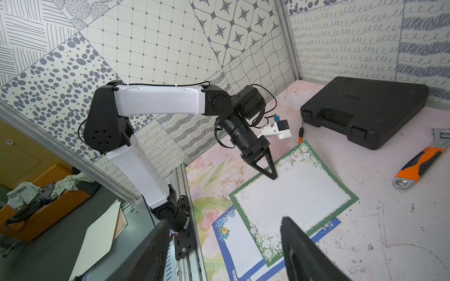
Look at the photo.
Left or right of the gripper: the green-bordered sheet at column 307, row 194?
Right.

